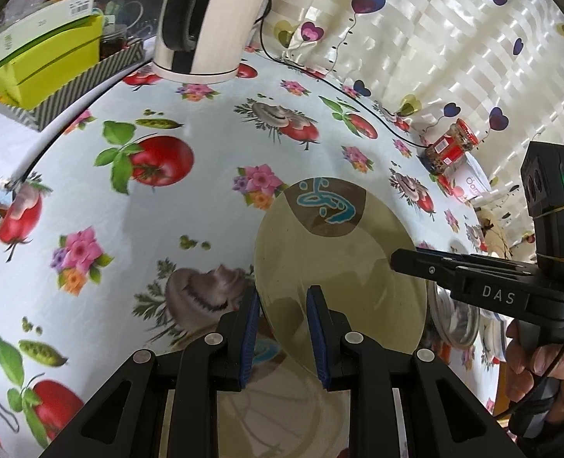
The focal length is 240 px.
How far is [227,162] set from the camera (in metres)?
0.230

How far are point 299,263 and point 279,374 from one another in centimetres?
8.8

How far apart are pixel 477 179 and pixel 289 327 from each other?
0.525 m

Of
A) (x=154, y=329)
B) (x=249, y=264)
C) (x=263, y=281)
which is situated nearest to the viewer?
(x=263, y=281)

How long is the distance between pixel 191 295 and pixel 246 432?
0.368 ft

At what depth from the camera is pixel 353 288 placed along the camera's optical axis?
0.157 metres

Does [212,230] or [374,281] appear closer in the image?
[374,281]

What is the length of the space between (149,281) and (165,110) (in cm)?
19.9

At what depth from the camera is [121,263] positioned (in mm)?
150

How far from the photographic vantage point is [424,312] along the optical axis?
0.519ft

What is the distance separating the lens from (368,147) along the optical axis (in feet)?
1.171

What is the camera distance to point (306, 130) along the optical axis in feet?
1.012

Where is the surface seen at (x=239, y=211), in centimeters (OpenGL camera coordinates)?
(-3.8, 1.5, -21.0)

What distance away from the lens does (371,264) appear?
172 mm

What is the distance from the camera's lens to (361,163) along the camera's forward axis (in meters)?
0.322

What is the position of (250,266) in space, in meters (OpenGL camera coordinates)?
(-0.025, -0.030, -0.191)

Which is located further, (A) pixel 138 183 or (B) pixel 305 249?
(A) pixel 138 183
